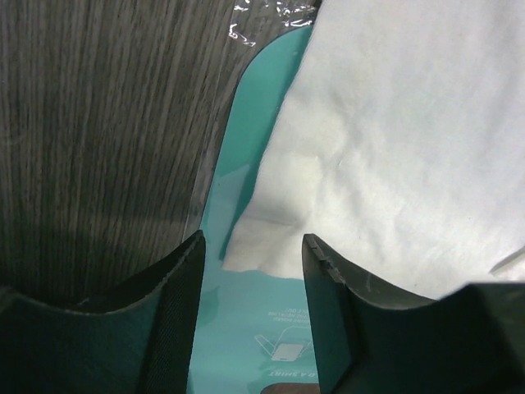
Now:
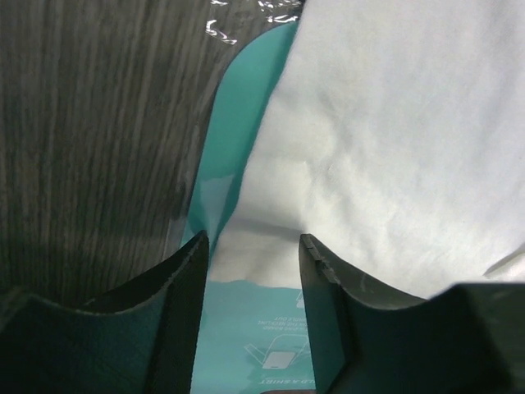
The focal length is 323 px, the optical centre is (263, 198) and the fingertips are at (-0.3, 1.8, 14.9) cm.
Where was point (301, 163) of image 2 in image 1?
[313, 158]
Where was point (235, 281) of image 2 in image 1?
[247, 271]
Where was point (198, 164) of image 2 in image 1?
[217, 157]
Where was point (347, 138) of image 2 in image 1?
[357, 134]
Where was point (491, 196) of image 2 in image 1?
[496, 193]
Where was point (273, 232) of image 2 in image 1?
[285, 224]
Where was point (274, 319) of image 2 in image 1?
[284, 311]
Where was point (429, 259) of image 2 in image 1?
[435, 255]
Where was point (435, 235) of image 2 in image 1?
[442, 231]
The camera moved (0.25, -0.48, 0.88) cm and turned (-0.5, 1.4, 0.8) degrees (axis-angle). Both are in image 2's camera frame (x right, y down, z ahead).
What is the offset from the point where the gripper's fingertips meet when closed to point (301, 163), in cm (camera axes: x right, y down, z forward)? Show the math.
Same point in image 1: (313, 158)
Lens distortion: small
Without the rotation = (313, 158) rotated by (0.5, -1.4, -0.8) degrees = (304, 155)
Disparity in y = 155 − 163 = -8 px, too small to triangulate
Estimated depth ≈ 13.7 cm
Right of the camera = (x − centre x) × depth ÷ focal length = (301 − 263) × 13.7 ÷ 323 = 1.6 cm
Down from the camera = (y − centre y) × depth ÷ focal length = (163 − 198) × 13.7 ÷ 323 = -1.5 cm
From the fingertips = (right, down, depth) − fingertips = (1.6, -1.5, 13.7) − (-0.3, 1.8, 14.9) = (1.9, -3.3, -1.2) cm
Between the fingers? no
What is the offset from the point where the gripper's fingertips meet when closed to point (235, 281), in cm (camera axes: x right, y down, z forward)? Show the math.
Same point in image 1: (247, 271)
Lens distortion: small
Without the rotation = (247, 271) rotated by (0.5, -1.4, -0.8) degrees = (240, 268)
Disparity in y = 268 − 281 = -13 px
Pixels from centre = 268 − 198 = 70 px
Depth = (focal length × move down − pixels from centre × move ahead) ÷ disparity = (323 × (-0.48) − 70 × 0.88) ÷ (-13) = (-155.04 − 61.6) ÷ (-13) = -216.64 ÷ (-13) = 16.7 cm
Right of the camera = (x − centre x) × depth ÷ focal length = (235 − 263) × 16.7 ÷ 323 = -1.4 cm
Down from the camera = (y − centre y) × depth ÷ focal length = (281 − 198) × 16.7 ÷ 323 = 4.3 cm
From the fingertips = (right, down, depth) − fingertips = (-1.4, 4.3, 16.7) − (-0.3, 1.8, 14.9) = (-1.1, 2.5, 1.8) cm
Between the fingers? no
